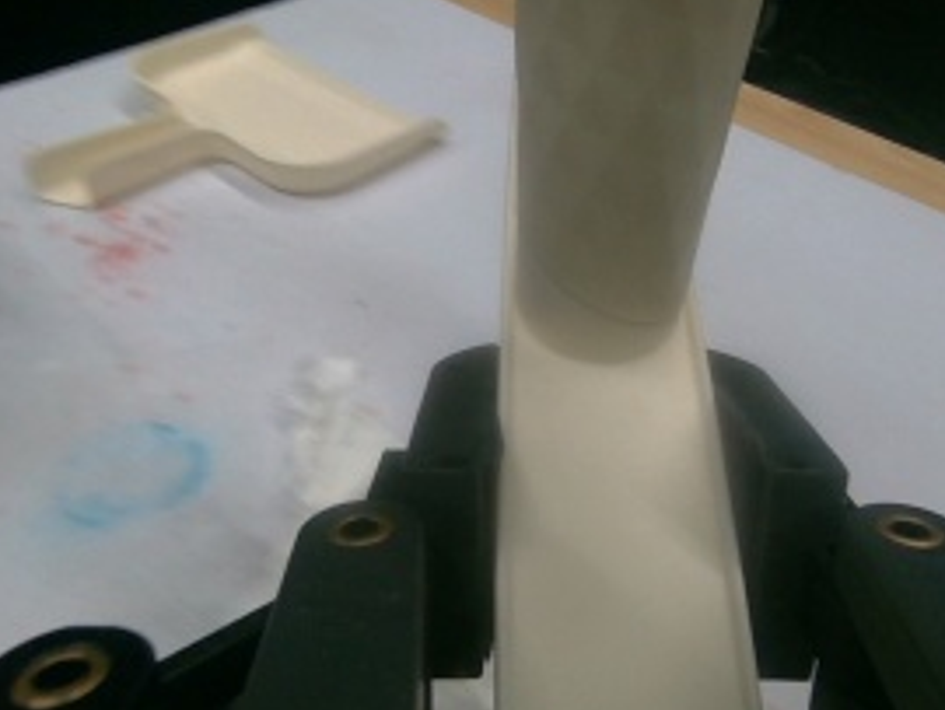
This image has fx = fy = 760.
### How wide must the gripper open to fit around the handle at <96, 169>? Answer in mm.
The handle at <96, 169>: about 31 mm.

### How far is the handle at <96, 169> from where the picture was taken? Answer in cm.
Its depth is about 35.4 cm.

